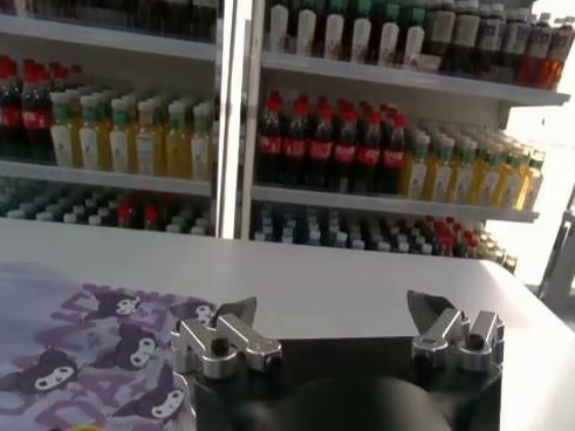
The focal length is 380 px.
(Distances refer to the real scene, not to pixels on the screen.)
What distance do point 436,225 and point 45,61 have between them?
1405mm

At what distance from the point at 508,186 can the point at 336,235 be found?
543 millimetres

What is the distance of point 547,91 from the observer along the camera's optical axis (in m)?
1.02

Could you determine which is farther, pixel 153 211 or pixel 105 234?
pixel 153 211

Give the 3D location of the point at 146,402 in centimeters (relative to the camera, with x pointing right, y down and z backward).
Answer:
(-10.6, 14.2, -30.1)

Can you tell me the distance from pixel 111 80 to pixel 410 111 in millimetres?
1035

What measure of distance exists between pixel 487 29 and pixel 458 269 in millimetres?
790

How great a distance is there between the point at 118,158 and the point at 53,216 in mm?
286

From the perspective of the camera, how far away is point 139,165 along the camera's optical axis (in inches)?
43.54

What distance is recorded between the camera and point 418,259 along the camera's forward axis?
58.7cm

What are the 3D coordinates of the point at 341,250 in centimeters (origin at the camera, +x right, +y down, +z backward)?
(8.5, 5.4, -58.9)

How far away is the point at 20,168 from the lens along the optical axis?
3.546 feet

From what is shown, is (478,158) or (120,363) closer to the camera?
(120,363)

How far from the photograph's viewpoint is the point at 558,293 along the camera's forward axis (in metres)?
1.00

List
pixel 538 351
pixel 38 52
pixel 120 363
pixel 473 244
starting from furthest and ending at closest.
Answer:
pixel 38 52 → pixel 473 244 → pixel 538 351 → pixel 120 363

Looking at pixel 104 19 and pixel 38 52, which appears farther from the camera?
pixel 38 52

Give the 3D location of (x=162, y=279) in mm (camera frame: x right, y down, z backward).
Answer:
(-147, 76, -470)

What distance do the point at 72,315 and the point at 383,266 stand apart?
384 millimetres

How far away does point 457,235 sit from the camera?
121.1 centimetres

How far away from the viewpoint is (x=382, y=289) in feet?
1.60

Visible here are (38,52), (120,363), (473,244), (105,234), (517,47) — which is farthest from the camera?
(38,52)

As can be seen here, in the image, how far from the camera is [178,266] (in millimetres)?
500

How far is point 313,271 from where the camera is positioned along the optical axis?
0.52 metres
